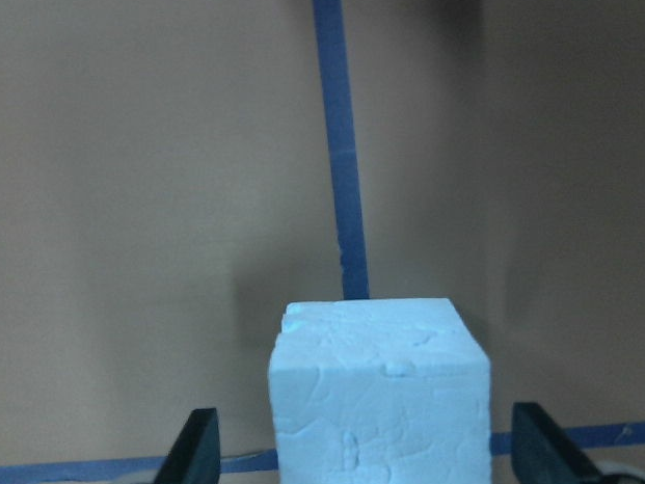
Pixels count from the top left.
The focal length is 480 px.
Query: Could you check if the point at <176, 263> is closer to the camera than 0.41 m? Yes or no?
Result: yes
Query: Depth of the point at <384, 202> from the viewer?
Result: Approximately 178 mm.
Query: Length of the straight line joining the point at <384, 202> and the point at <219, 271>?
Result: Close to 68 mm.
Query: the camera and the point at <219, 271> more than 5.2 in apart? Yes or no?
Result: yes
